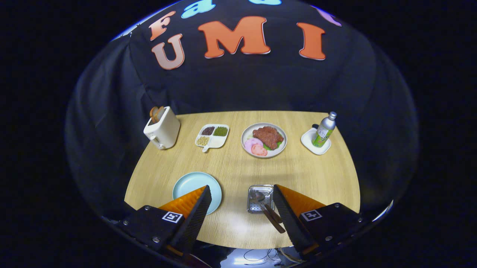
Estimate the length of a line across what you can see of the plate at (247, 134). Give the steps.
Actual span ≈ 19.9 cm
Edge pixels: (241, 140), (286, 140)
Span in the image = 286 - 241 = 45 px
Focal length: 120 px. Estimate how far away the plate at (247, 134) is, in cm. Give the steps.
Distance from the camera = focal length * actual span / span in the image = 120 * 19.9 / 45 = 53.1 cm
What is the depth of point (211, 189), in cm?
39.6
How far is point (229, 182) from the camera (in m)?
0.418
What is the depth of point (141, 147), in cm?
90.3
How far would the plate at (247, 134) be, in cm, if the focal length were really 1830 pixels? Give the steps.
Distance from the camera = focal length * actual span / span in the image = 1830 * 19.9 / 45 = 809.3 cm
